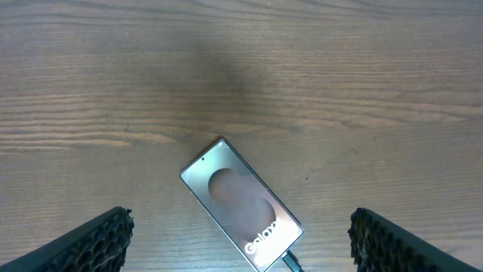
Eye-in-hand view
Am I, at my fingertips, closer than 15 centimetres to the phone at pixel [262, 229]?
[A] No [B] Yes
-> [A] No
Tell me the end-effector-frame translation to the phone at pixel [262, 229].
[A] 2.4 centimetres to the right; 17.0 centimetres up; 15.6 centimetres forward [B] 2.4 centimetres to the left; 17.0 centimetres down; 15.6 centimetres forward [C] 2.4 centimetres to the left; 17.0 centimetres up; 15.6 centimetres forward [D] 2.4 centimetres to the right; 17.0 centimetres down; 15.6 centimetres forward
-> [D] 2.4 centimetres to the right; 17.0 centimetres down; 15.6 centimetres forward
